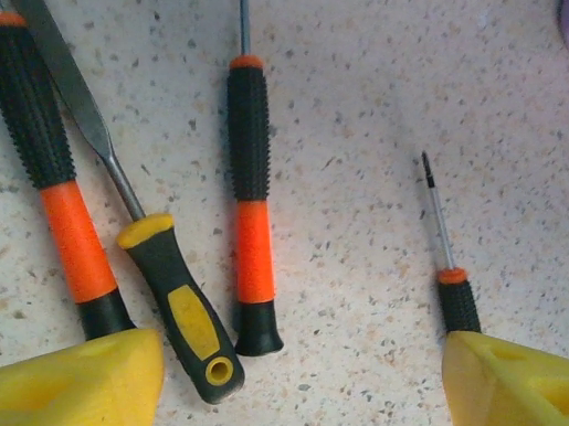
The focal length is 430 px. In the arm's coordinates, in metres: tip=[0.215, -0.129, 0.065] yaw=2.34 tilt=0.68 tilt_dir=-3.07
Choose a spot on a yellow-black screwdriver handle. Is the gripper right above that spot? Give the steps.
Yellow-black screwdriver handle: at (199, 339)
Where the gripper would land: (234, 308)
Offset right in the picture ≈ -0.013 m
Offset up in the picture ≈ -0.007 m
Picture right, in the arm's axes = (cos(yaw), sin(yaw)) = (cos(2.34), sin(2.34)) = (-0.696, 0.718)
Picture up, in the arm's axes = (-sin(yaw), cos(yaw)) = (-0.718, -0.696)
Move = offset right * picture right + offset up * picture up = -0.013 * (-0.696, 0.718) + (-0.007) * (-0.718, -0.696) = (0.014, -0.004) m
Target = tip + move = (0.215, -0.129) + (0.014, -0.004) = (0.229, -0.133) m
Length of the move = sqrt(0.014^2 + (-0.004)^2) = 0.015 m
Lined up (within 0.02 m)? 0.015 < 0.02, so yes
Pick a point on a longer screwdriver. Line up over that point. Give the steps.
Longer screwdriver: at (20, 80)
Where the gripper would land: (234, 308)
Offset right in the picture ≈ -0.059 m
Offset up in the picture ≈ 0.064 m
Picture right, in the arm's axes = (cos(yaw), sin(yaw)) = (cos(2.34), sin(2.34)) = (-0.696, 0.718)
Picture up, in the arm's axes = (-sin(yaw), cos(yaw)) = (-0.718, -0.696)
Move = offset right * picture right + offset up * picture up = -0.059 * (-0.696, 0.718) + 0.064 * (-0.718, -0.696) = (-0.005, -0.087) m
Target = tip + move = (0.215, -0.129) + (-0.005, -0.087) = (0.210, -0.216) m
Length of the move = sqrt((-0.005)^2 + (-0.087)^2) = 0.087 m
Lined up before moving (within 0.02 m)? 0.087 >= 0.02, so no
